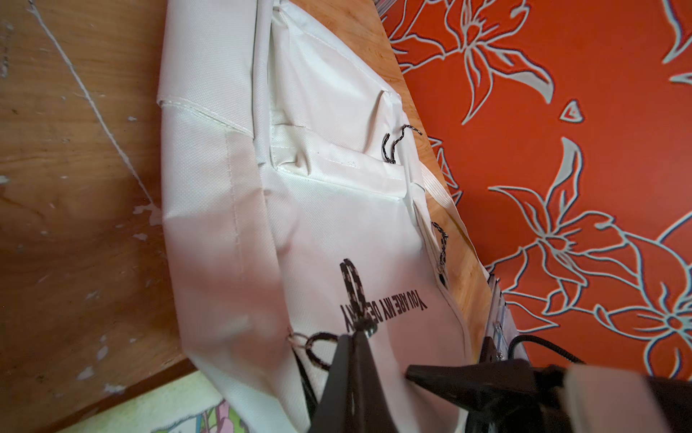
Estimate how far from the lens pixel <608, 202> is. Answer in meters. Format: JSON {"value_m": 0.486}
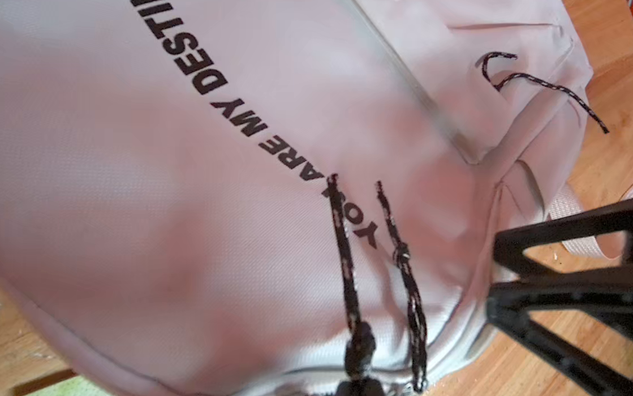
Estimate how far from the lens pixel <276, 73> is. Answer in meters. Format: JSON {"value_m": 0.203}
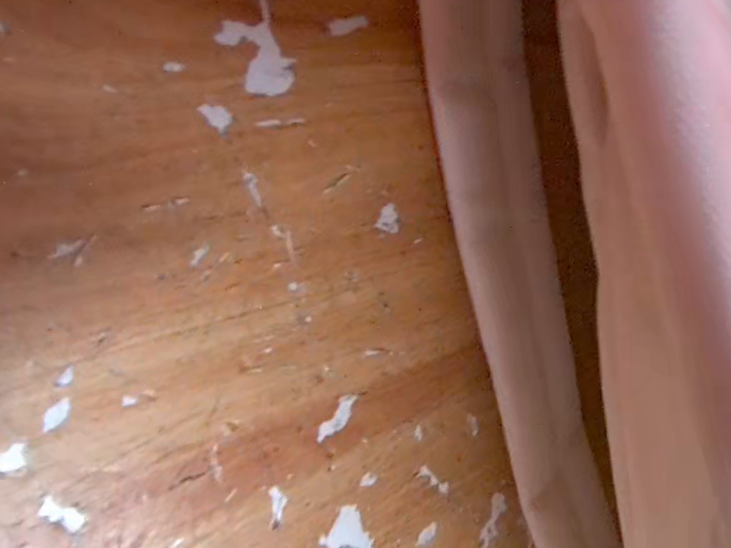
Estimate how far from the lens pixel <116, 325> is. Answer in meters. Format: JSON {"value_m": 0.150}
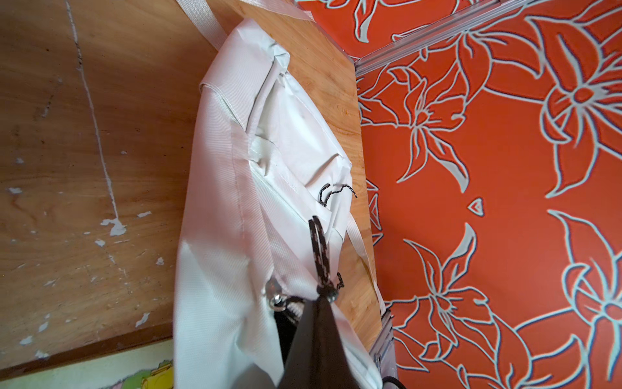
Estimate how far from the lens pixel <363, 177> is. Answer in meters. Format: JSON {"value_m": 0.613}
